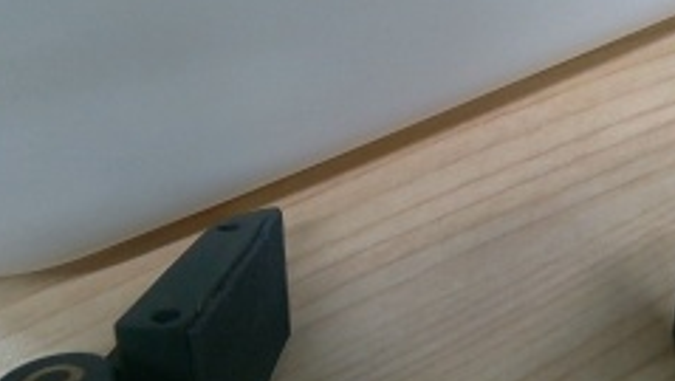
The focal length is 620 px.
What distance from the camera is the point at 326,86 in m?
0.098

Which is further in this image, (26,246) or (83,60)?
(26,246)

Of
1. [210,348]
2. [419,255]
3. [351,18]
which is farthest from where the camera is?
[419,255]

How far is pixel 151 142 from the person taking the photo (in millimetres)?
93

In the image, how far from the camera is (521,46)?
110mm

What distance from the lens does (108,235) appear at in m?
0.107

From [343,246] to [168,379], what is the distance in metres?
0.054

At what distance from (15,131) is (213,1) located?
1.18 inches

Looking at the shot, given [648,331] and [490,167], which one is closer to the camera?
[648,331]

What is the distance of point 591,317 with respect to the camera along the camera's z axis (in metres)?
0.102

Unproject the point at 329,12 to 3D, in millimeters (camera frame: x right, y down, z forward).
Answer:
(-1, -24, 86)

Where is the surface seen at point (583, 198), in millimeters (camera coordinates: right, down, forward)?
(48, 2, 114)

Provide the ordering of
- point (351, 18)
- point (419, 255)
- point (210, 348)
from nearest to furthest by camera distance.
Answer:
point (210, 348)
point (351, 18)
point (419, 255)

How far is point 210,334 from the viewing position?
6.8 cm

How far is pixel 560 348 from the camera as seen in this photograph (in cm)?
10.0

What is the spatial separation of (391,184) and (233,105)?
0.040 meters

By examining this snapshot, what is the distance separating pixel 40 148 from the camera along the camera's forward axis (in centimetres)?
8.7

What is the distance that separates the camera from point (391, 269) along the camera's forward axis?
11.2 centimetres

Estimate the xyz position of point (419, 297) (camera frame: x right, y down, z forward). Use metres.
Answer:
(0.015, 0.019, 0.108)

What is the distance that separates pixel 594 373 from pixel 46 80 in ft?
0.297

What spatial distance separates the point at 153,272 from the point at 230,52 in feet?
0.165

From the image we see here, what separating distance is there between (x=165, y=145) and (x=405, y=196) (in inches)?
1.82
